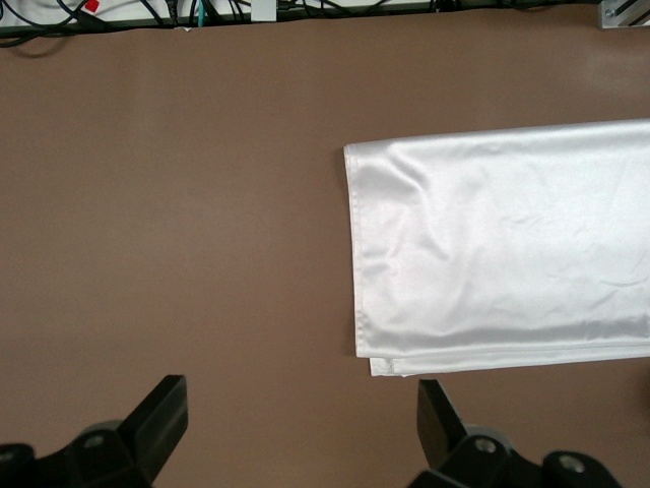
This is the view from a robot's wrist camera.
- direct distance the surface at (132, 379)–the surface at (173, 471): 15 centimeters
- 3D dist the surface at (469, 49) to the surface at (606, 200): 31 centimeters
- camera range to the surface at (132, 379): 60 centimeters
